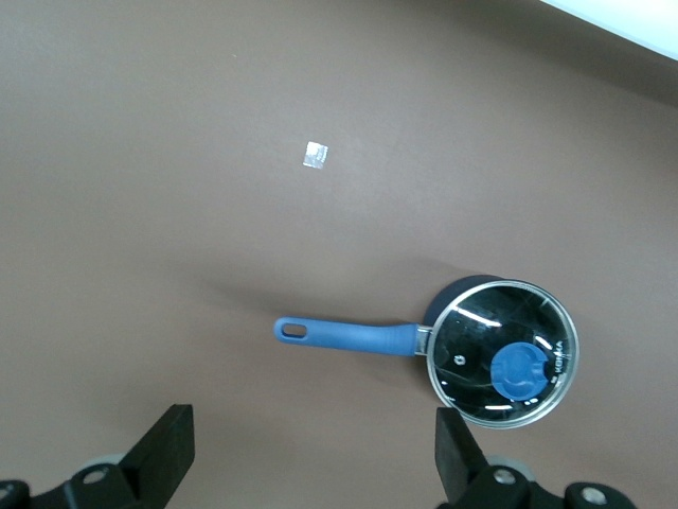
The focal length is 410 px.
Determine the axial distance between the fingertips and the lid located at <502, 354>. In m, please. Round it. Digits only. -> 0.25
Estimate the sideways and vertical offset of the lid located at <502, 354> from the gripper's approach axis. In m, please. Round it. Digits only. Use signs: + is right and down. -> 0.17, 0.06
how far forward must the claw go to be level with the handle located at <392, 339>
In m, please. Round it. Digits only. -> 0.29
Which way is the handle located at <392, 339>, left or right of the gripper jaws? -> right
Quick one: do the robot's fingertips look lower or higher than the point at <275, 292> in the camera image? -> lower
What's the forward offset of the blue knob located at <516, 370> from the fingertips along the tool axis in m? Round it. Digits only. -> 0.25
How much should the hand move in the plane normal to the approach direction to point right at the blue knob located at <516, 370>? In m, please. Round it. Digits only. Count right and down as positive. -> 0.19, 0.07
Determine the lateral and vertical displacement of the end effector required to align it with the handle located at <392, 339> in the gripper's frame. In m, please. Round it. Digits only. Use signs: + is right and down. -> 0.07, 0.05
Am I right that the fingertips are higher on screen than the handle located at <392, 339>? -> no
